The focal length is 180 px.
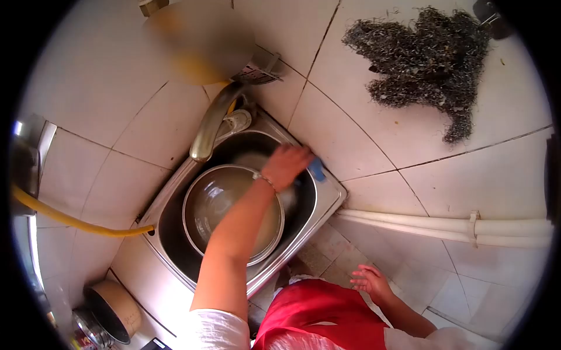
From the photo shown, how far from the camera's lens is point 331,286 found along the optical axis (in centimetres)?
62.8

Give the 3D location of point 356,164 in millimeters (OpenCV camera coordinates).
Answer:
(145, -30, 345)

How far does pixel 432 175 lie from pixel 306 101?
0.242m

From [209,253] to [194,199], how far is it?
28.9 cm

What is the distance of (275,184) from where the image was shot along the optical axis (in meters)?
0.412

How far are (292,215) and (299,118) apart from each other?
1.014 feet

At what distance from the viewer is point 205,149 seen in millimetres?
194

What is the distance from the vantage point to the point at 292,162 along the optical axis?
16.16 inches

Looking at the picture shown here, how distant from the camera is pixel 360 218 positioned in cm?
47.2

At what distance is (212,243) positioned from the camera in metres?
0.263

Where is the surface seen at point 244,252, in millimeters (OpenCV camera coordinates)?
(-72, 125, 285)

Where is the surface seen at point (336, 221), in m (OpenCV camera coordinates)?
(0.339, 0.284, 1.140)

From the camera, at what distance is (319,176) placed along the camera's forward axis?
0.453 meters

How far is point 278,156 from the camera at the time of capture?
0.411m

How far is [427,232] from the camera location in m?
0.247
